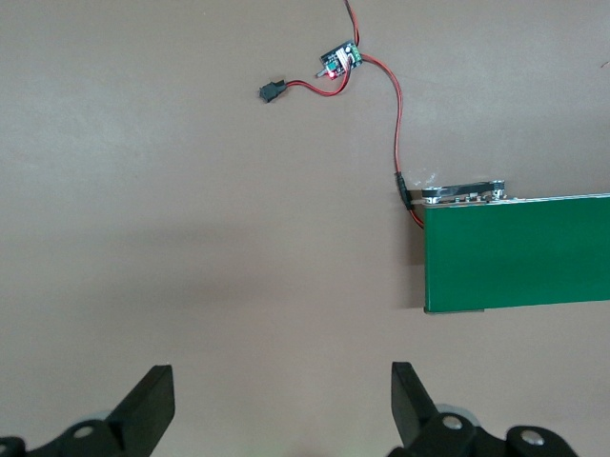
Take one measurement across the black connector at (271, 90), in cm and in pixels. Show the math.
Physical size ≈ 3.8 cm
Endpoints: (261, 96), (284, 83)
Size in pixels = sqrt((284 - 261)^2 + (96 - 83)^2) = 26 px
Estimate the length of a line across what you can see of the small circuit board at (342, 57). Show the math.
Physical size ≈ 5.4 cm
Endpoints: (322, 69), (358, 50)
Size in pixels = sqrt((358 - 322)^2 + (69 - 50)^2) = 41 px
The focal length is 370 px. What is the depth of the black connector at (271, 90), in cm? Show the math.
Distance = focal length * physical size / size in pixels = 370 * 3.8 / 26 = 54.1 cm
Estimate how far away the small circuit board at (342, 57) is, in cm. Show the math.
Distance = focal length * physical size / size in pixels = 370 * 5.4 / 41 = 48.7 cm
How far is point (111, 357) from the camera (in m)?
0.619
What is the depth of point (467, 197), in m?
0.500
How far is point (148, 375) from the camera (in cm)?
13.7
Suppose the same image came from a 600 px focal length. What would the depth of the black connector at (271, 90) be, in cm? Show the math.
Distance = focal length * physical size / size in pixels = 600 * 3.8 / 26 = 87.7 cm
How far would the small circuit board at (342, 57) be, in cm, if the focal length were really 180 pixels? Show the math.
Distance = focal length * physical size / size in pixels = 180 * 5.4 / 41 = 23.7 cm
